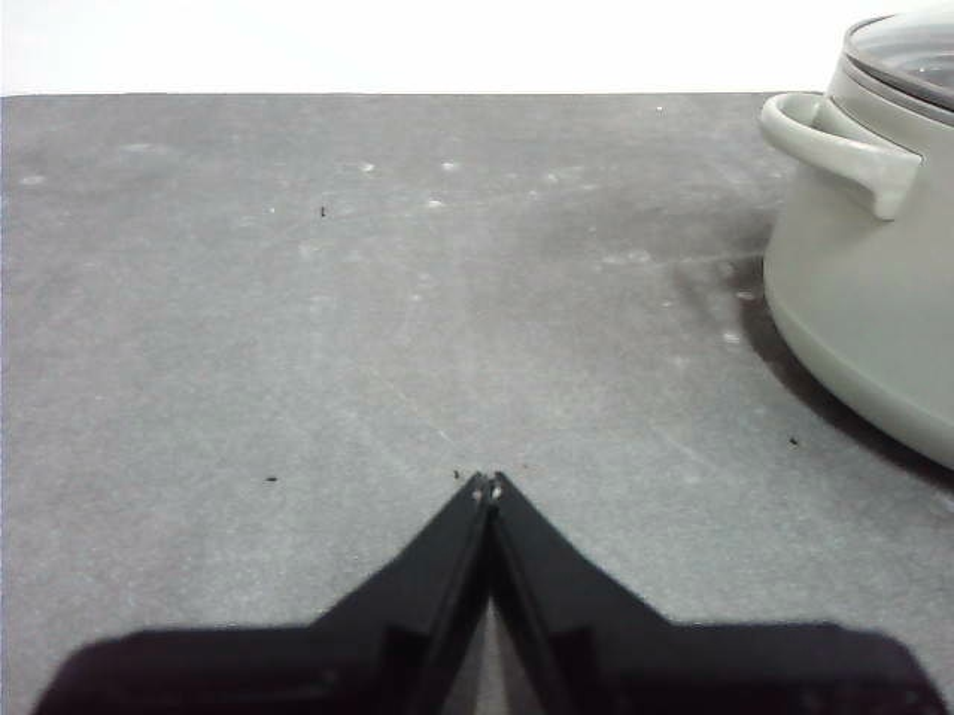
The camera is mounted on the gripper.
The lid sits 33.0 centimeters from the gripper's fingertips.
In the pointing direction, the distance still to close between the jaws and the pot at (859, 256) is 14.4 centimeters.
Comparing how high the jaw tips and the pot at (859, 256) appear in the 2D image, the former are lower.
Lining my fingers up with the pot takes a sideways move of 14.3 centimeters to the right.
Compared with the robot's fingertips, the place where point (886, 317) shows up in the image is higher.
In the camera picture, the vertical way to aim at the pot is up.
